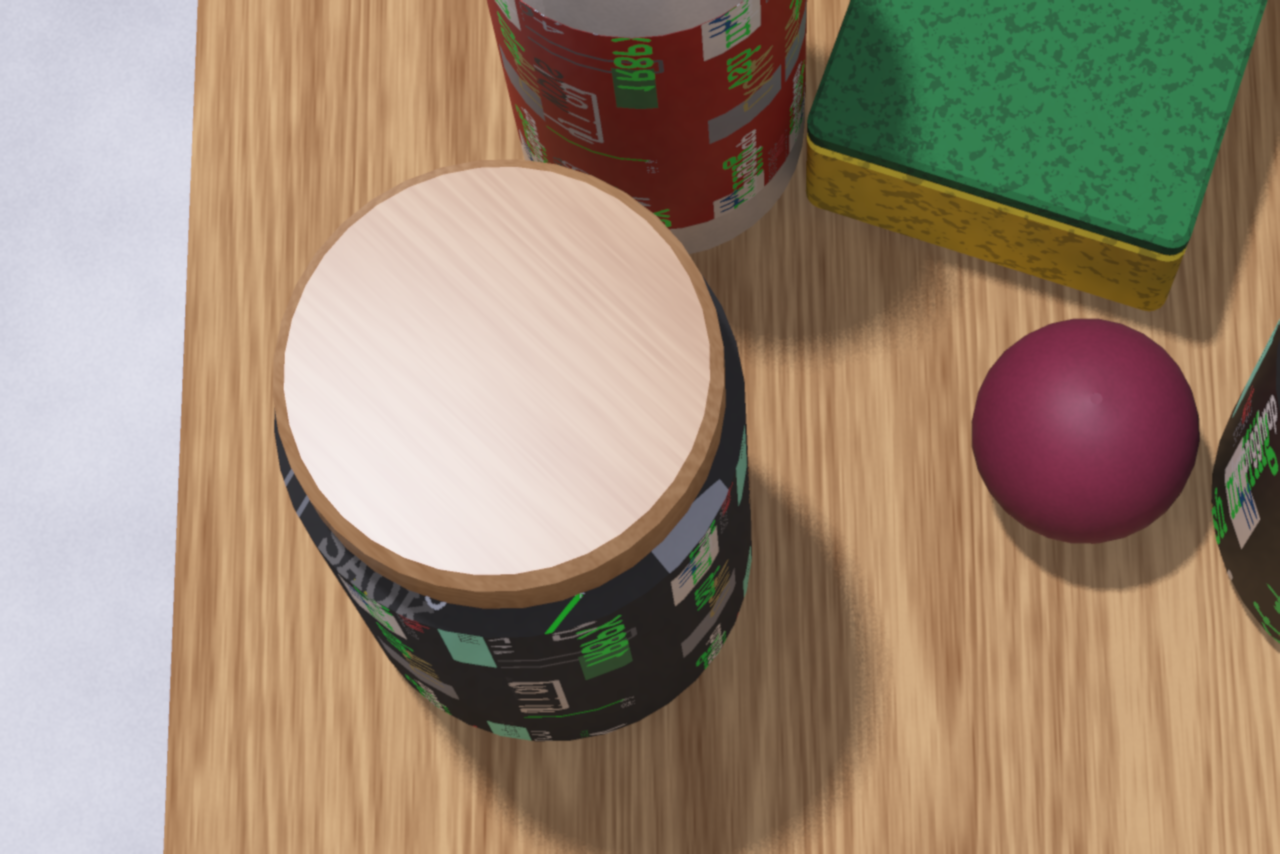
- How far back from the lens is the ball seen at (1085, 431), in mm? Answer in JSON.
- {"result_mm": 494}
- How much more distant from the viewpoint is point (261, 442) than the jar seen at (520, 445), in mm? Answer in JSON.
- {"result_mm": 121}
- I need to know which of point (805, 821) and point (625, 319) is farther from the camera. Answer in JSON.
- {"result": "point (805, 821)"}
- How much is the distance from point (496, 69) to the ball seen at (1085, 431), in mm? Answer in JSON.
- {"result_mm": 141}
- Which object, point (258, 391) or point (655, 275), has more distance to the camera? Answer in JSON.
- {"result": "point (258, 391)"}
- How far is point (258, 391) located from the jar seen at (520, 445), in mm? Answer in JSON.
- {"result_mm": 135}
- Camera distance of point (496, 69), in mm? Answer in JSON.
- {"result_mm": 560}
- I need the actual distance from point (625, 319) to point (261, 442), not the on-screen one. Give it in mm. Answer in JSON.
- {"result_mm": 136}
